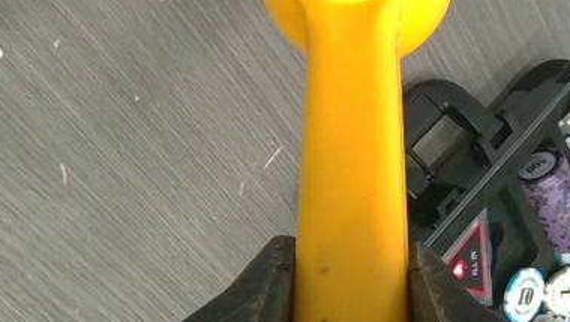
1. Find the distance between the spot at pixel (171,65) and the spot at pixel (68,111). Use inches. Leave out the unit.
2.2
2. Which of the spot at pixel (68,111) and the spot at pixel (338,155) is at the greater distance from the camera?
spot at pixel (68,111)
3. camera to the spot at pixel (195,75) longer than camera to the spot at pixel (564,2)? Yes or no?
no
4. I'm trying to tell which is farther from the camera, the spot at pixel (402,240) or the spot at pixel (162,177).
spot at pixel (162,177)
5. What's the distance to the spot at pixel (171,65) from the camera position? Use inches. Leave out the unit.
13.6
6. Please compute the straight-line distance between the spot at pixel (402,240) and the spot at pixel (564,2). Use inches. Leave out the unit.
17.2
